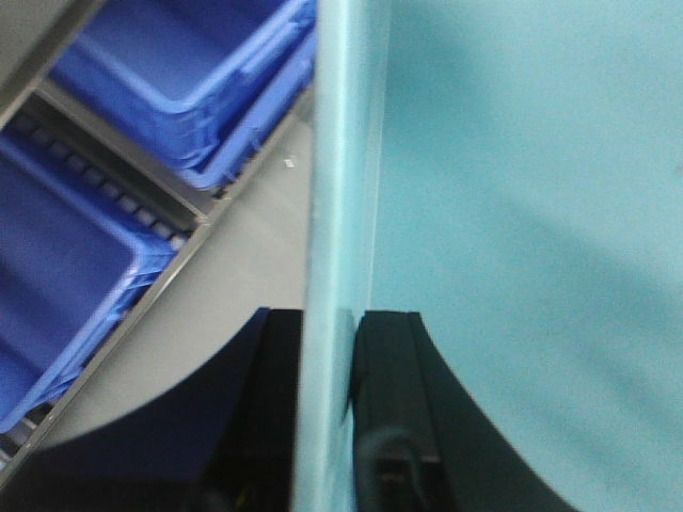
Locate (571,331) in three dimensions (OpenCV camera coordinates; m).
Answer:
(0.080, 0.033, 0.176)

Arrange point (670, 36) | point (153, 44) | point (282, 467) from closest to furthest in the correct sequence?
point (282, 467)
point (670, 36)
point (153, 44)

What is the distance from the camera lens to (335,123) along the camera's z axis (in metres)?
0.091

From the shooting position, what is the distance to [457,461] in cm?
6.8

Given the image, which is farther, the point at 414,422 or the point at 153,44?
the point at 153,44

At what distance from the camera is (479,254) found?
179mm

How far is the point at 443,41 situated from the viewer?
168 millimetres

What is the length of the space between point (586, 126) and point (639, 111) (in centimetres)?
1.6

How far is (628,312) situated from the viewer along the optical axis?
174 millimetres

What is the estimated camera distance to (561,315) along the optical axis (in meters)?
0.176

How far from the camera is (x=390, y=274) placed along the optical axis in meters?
0.186

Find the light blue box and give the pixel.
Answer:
[512,213]

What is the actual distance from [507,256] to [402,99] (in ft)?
0.206

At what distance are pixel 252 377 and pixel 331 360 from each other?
15 mm

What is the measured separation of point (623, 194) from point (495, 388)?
0.076 metres

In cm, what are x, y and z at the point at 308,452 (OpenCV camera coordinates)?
(-0.3, 3.2, 7.6)

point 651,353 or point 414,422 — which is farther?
point 651,353

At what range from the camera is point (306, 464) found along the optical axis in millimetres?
76
